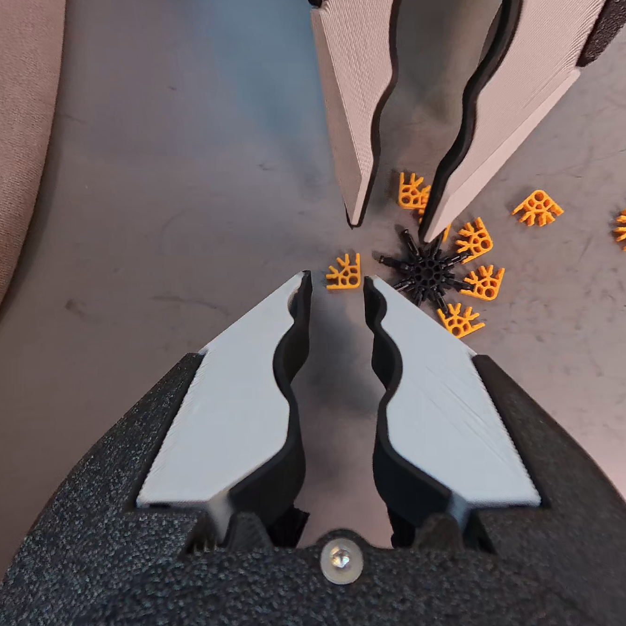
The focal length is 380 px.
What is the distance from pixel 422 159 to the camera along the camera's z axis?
0.16 meters

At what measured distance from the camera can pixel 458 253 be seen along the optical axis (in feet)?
0.50

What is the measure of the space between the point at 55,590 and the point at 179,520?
17 millimetres

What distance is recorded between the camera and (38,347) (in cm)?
17.8

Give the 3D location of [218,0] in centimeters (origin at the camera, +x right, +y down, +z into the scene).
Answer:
(-4.0, -14.1, 17.7)

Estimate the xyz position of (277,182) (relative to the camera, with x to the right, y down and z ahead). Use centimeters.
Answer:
(-1.4, -5.7, 16.8)

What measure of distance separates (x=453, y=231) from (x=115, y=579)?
0.503 feet

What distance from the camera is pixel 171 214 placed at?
174 millimetres

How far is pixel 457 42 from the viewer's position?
0.529 feet

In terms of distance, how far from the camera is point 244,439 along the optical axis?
0.07 metres

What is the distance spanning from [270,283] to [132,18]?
0.14m

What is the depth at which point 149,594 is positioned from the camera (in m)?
0.05

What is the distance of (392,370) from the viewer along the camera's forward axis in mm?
97

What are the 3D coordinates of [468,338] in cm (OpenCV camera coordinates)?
(6.7, 1.1, 15.3)

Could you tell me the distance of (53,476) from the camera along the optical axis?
173mm
